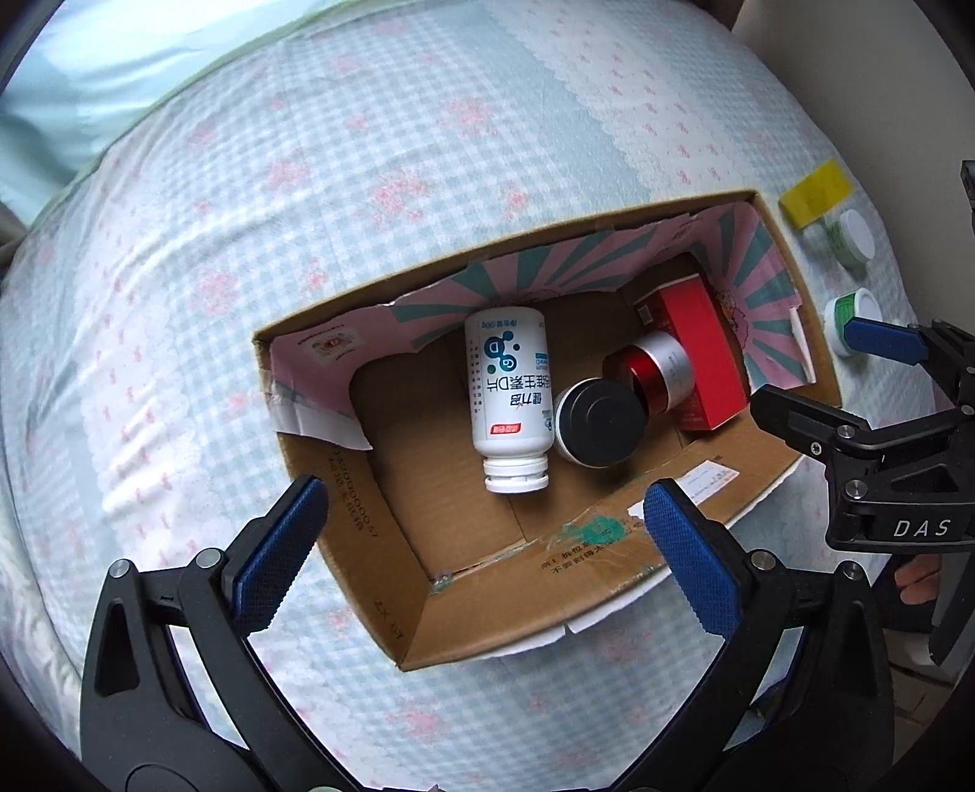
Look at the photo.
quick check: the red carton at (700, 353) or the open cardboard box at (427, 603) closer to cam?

That would be the open cardboard box.

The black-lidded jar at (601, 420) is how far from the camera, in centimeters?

Somewhere near 22.4 centimeters.

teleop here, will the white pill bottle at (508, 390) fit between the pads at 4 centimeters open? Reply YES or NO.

NO.

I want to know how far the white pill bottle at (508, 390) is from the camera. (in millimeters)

221 millimeters, roughly.

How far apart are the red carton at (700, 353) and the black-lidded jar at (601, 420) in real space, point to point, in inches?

I get 3.5 inches.

